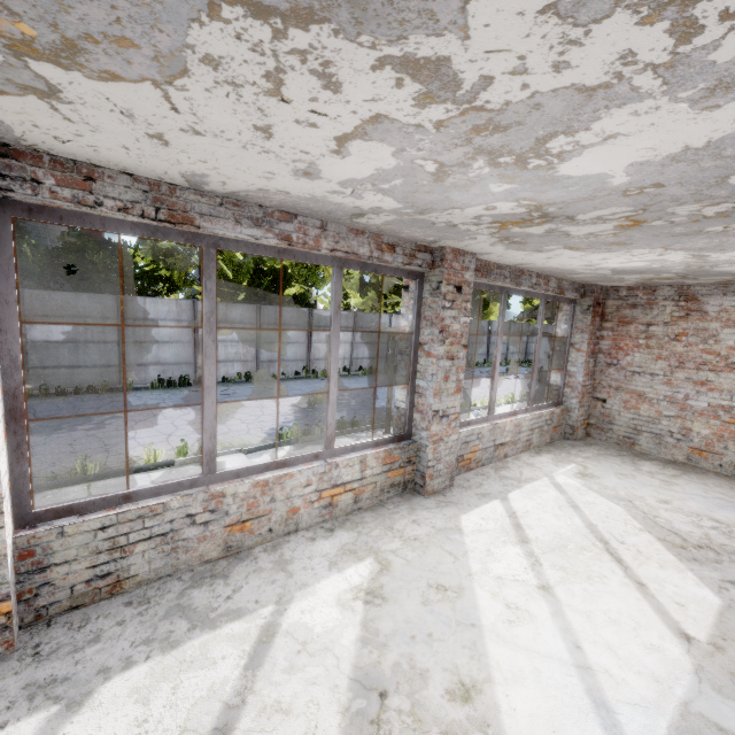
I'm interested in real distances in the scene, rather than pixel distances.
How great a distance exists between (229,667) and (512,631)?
6.73 feet

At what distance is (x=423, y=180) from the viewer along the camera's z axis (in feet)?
7.86

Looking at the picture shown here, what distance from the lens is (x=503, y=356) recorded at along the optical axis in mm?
32906

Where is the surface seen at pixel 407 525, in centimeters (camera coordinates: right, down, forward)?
(45, 178, 415)

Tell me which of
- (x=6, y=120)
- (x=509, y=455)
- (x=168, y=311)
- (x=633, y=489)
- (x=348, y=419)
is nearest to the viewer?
(x=6, y=120)

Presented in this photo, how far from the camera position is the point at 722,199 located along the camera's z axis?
2402 millimetres

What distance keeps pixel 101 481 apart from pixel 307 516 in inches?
222

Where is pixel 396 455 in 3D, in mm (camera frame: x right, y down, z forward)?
(373, 1118, 4676)

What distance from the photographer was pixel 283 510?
3.75 m

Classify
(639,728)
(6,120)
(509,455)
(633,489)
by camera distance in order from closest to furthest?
(6,120) → (639,728) → (633,489) → (509,455)

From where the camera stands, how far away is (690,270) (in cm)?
510

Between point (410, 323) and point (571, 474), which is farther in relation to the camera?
point (571, 474)

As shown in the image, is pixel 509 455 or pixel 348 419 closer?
pixel 509 455

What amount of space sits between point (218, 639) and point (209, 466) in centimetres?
131

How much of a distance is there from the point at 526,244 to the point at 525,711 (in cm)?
399

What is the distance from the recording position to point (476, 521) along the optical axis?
14.1 ft

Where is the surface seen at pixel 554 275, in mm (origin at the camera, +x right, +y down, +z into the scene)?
(3225, -1598, 6352)

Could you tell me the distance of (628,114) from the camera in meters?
1.53

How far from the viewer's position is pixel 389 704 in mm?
2219

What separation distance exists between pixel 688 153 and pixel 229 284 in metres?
18.5

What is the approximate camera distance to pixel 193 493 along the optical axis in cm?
319

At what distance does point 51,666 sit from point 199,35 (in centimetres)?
350
